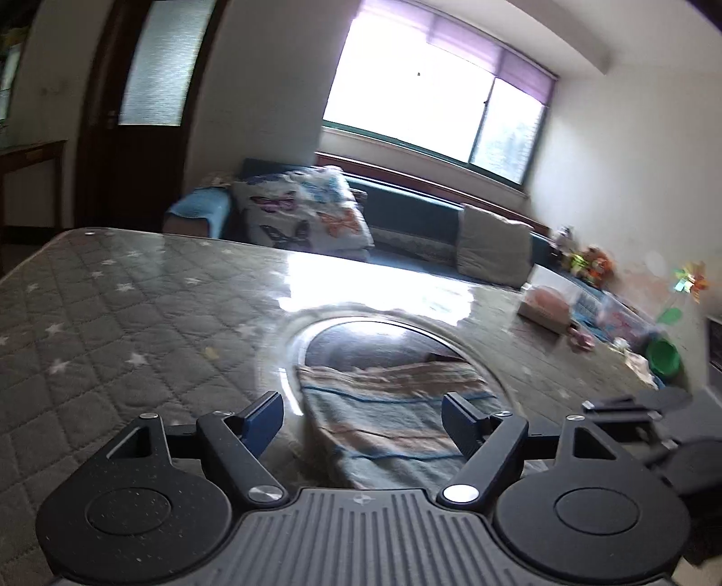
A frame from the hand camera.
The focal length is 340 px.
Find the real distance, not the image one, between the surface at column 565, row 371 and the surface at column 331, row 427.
0.44 m
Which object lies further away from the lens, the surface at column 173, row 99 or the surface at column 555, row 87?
the surface at column 555, row 87
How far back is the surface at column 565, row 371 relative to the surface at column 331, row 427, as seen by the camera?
0.26 m
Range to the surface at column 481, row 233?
2.01 m
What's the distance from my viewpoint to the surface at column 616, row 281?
1.88 m
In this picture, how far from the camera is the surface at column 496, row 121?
2.53 m
